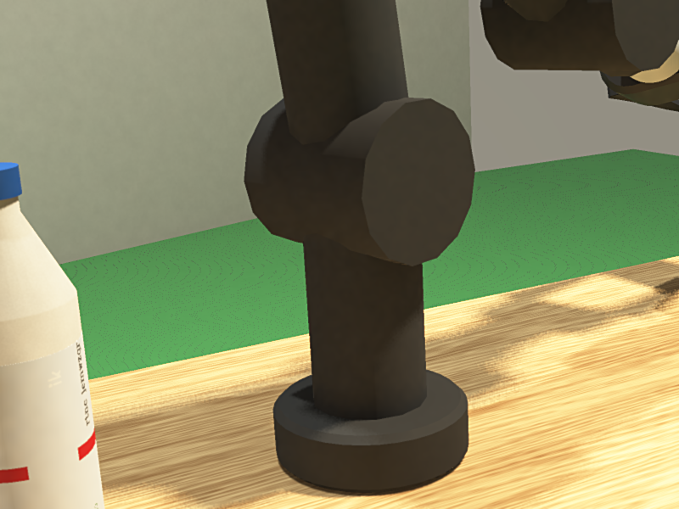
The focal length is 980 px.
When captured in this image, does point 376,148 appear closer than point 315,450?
Yes

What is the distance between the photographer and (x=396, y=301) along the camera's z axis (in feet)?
1.794

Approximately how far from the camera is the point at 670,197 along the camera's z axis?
501.9cm

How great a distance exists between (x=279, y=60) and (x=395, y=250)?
0.393 feet

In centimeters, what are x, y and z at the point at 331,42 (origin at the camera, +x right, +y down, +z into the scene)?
(-0.4, -10.8, 50.0)

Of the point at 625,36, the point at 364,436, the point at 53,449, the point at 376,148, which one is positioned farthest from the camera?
the point at 625,36

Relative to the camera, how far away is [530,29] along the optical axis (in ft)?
2.024

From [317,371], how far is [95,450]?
0.146m

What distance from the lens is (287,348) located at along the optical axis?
78.8 cm

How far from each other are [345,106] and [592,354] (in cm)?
33.2

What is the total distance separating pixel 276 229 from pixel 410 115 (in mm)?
113

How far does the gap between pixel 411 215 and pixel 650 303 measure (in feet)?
1.329

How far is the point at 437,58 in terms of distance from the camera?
5.836 m

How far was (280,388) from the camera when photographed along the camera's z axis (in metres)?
0.706

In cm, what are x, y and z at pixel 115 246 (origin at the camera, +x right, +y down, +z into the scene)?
(-104.3, -3.7, 453.4)

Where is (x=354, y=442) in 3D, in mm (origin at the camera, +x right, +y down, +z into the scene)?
(8, 104, 539)

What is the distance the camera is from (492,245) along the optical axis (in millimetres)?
4255

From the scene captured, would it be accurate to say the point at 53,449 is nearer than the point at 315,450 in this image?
Yes

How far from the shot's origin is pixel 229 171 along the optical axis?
491.7 centimetres

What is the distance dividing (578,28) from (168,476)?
366 mm

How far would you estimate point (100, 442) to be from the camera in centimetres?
63.3

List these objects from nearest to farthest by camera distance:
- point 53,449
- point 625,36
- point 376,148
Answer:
point 53,449, point 376,148, point 625,36

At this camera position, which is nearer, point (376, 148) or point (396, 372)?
point (376, 148)
